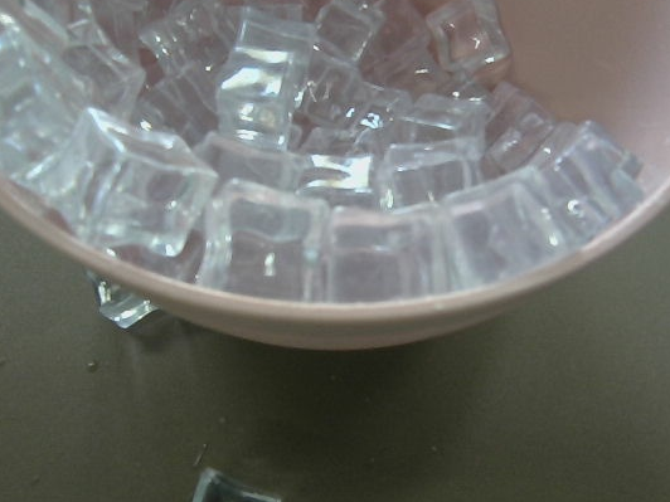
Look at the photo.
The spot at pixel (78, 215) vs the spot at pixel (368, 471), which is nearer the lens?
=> The closer one is the spot at pixel (78, 215).
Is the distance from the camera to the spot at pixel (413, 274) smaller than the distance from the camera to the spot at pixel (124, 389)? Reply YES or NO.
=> YES.
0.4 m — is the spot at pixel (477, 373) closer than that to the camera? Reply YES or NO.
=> YES.
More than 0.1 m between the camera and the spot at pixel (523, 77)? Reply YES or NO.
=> YES.
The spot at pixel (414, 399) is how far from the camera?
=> It's roughly 0.194 m from the lens.
